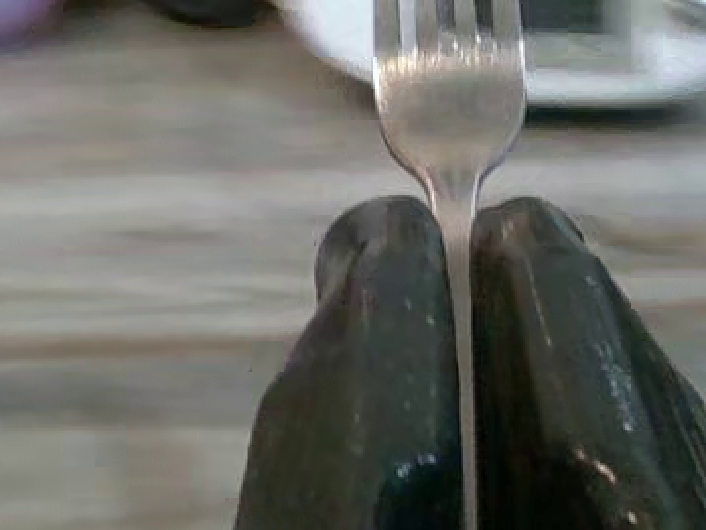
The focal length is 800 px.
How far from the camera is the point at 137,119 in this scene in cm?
43.6

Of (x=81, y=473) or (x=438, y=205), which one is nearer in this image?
(x=438, y=205)

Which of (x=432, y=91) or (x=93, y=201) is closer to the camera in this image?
(x=432, y=91)

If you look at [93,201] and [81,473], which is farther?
[93,201]

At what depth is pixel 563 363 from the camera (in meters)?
0.065

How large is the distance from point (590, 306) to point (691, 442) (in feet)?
0.045

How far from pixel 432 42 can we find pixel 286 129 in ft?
1.000

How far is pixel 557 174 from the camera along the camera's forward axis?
0.366 m

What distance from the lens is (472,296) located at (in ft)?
0.301

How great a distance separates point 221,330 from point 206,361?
0.055 ft

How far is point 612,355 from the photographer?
0.066m

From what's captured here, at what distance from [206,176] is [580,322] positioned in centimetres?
31.7

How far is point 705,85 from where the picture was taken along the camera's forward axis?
388 millimetres

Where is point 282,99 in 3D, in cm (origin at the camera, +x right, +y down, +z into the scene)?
(-4.1, -9.6, 45.9)

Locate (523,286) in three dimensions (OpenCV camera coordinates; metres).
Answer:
(0.016, 0.002, 0.074)

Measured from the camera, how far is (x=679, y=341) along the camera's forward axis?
0.255 m

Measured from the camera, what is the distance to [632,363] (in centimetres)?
6.6
